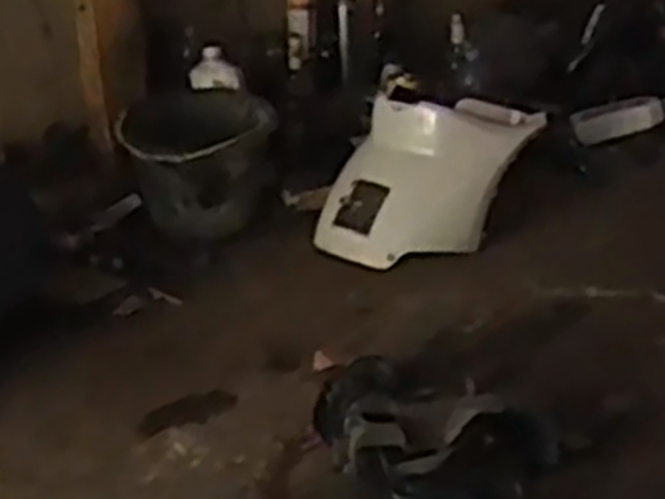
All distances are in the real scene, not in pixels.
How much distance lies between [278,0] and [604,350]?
3.670 ft

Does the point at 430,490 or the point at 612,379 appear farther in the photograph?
the point at 612,379

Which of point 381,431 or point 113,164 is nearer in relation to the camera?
point 381,431

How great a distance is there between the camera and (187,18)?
7.235 feet

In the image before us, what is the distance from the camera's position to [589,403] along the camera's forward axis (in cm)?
138.3

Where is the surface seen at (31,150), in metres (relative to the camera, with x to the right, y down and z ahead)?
(-0.557, -0.183, 2.059)

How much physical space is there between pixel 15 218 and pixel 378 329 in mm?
577

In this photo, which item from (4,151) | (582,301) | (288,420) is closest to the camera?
(288,420)

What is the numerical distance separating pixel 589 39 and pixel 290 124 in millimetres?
918

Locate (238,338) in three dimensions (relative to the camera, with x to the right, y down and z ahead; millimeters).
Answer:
(-140, 134, 1636)

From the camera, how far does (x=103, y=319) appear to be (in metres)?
1.713

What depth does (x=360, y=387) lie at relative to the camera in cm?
143.7

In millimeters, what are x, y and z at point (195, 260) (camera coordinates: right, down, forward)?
(-227, 19, 1833)

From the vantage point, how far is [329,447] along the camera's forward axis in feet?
4.378

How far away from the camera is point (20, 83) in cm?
202.4

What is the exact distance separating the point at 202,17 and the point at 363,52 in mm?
474

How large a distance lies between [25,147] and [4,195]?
40.9 centimetres

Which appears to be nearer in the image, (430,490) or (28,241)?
(430,490)

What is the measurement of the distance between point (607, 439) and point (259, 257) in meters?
0.709

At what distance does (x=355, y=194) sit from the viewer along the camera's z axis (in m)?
1.874

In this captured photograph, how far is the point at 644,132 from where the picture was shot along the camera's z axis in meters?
2.386

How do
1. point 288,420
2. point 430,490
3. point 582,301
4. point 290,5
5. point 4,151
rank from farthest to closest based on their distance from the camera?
point 290,5 → point 4,151 → point 582,301 → point 288,420 → point 430,490

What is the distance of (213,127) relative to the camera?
79.28 inches
